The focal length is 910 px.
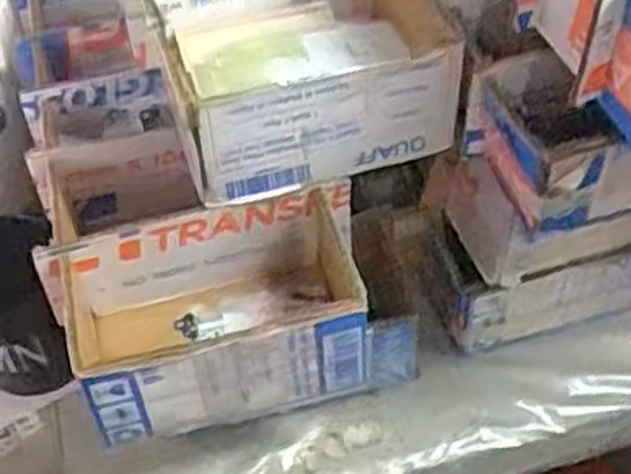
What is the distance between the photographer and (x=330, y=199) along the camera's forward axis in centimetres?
53.9

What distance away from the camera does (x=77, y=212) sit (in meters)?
0.598

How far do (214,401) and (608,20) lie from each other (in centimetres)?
27.2

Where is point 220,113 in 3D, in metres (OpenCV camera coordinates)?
(-0.048, -0.063, 0.462)

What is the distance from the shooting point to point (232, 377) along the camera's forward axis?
0.479 meters

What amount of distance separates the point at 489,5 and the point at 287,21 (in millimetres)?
130

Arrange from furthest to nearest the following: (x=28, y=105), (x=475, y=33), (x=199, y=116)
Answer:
1. (x=28, y=105)
2. (x=475, y=33)
3. (x=199, y=116)

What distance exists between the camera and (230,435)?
0.594m

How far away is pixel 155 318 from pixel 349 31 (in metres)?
0.215

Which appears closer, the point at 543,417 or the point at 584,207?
the point at 584,207

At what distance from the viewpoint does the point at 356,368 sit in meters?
0.501

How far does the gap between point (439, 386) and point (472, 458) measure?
51mm

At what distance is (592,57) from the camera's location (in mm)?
412

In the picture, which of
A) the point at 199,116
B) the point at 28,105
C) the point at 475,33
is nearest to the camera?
the point at 199,116

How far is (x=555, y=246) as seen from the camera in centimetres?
56.2

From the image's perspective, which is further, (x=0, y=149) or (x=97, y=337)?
(x=0, y=149)

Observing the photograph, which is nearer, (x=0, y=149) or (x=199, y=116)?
(x=199, y=116)

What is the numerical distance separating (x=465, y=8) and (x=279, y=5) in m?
0.126

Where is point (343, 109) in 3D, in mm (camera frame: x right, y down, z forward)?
(15, -68, 488)

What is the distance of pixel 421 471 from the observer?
58.5cm

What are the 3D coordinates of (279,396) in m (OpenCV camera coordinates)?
(-0.020, 0.087, 0.500)

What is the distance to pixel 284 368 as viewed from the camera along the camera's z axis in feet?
1.591

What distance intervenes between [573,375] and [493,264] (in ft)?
0.375
